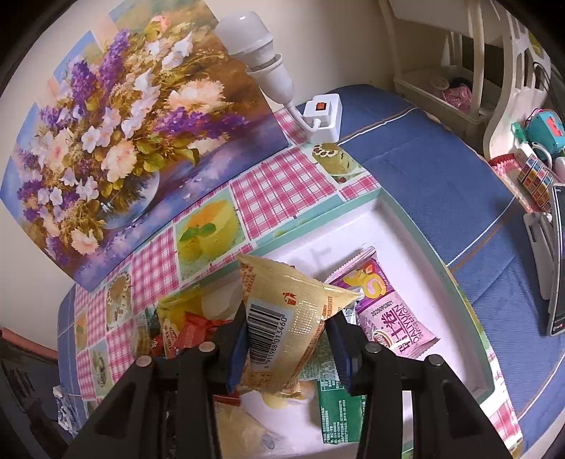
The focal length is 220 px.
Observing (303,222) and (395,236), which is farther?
(303,222)

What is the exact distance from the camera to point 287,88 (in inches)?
6.41

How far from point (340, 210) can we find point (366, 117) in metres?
0.212

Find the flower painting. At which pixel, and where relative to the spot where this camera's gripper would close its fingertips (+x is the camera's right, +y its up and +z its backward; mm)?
(117, 134), offset (-256, 209, -88)

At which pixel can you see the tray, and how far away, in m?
(423, 240), 0.165 m

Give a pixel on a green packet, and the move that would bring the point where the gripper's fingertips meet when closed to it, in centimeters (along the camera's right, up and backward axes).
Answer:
(335, 409), offset (3.8, -8.9, -0.3)

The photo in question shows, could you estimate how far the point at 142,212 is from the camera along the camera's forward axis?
12.38 inches

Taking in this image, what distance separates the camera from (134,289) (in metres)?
0.311

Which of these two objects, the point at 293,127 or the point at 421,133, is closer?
the point at 421,133

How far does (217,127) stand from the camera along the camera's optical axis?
0.882 ft

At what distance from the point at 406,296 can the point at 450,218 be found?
0.105m

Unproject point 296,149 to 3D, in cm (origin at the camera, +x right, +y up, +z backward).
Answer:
(1.5, 15.2, -31.0)

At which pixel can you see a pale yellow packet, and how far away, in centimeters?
[286, 317], 9.8 centimeters

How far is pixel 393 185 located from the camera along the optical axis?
228 mm

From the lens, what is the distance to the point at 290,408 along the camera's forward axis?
0.538 ft

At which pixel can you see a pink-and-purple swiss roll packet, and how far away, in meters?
(392, 314), 0.140 meters

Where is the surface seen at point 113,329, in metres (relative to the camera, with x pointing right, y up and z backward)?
(-0.330, -0.155, -0.294)

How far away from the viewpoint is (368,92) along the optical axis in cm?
32.9

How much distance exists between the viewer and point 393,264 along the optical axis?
19.1 cm

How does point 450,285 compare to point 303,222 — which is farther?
point 303,222

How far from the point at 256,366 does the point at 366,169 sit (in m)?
0.250

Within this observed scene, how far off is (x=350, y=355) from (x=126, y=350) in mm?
373
